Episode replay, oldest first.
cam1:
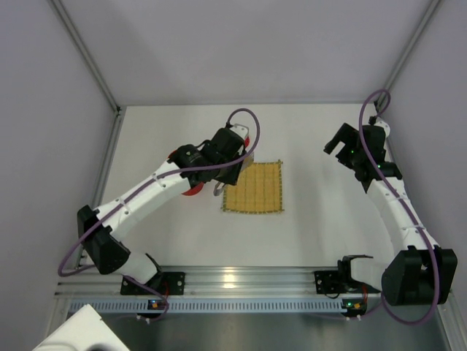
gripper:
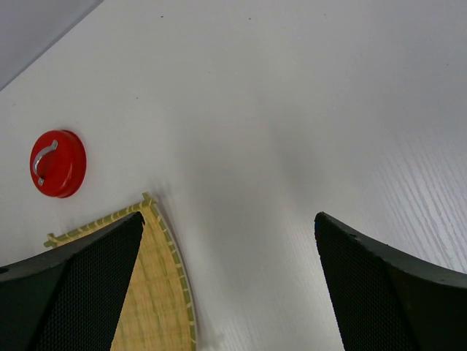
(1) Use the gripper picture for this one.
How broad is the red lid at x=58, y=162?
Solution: Around 8.1 cm
